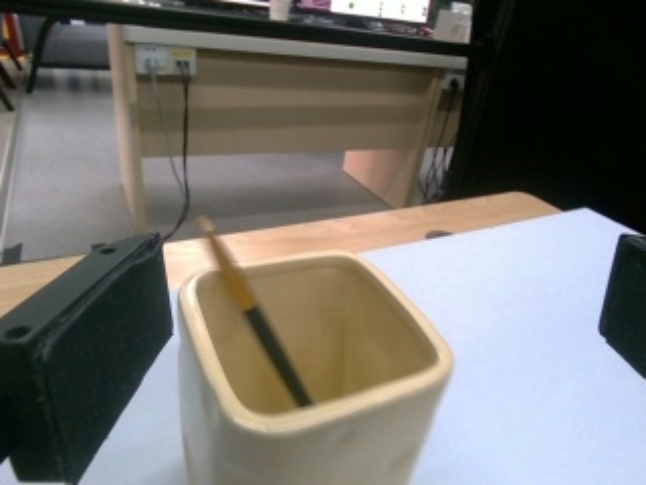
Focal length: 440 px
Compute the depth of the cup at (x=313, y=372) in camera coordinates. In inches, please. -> roughly 8.7 inches
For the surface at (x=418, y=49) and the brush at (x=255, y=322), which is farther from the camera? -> the surface at (x=418, y=49)
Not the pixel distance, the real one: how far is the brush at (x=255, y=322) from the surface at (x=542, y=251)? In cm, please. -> roughly 39.6 centimetres
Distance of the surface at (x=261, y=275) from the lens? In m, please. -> roughly 0.188 metres
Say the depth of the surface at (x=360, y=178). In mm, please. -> roughly 2345 millimetres
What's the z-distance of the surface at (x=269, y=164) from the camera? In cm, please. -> roughly 239.4 centimetres
